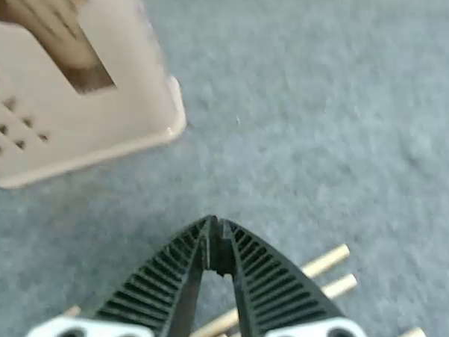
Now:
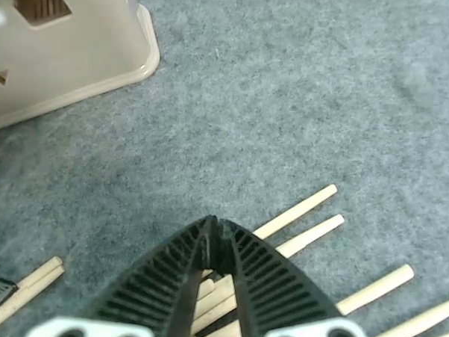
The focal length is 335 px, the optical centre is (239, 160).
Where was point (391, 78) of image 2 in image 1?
[399, 148]
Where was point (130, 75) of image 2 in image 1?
[158, 135]
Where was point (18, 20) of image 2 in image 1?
[68, 90]
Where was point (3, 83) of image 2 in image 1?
[45, 141]
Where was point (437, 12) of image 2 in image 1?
[439, 89]
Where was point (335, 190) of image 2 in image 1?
[347, 251]
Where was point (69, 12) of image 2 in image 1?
[113, 85]
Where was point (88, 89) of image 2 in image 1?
[120, 148]
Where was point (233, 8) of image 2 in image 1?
[254, 81]
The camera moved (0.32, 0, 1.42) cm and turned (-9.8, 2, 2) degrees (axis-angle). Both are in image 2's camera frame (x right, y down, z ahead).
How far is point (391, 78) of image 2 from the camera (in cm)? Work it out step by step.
In image 1: (399, 148)
Lens distortion: small
Corrected for the turn = (399, 148) rotated by (9.8, -2, -2) degrees = (387, 85)
Parallax in y = 85 - 78 = 7 px, too small to triangulate
Depth ≈ 19.4 cm
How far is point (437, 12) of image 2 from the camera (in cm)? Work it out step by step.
In image 1: (439, 89)
Lens distortion: small
Corrected for the turn = (439, 89) rotated by (9.8, -2, -2) degrees = (430, 21)
Parallax in y = 21 - 12 = 9 px, too small to triangulate
Depth ≈ 21.1 cm
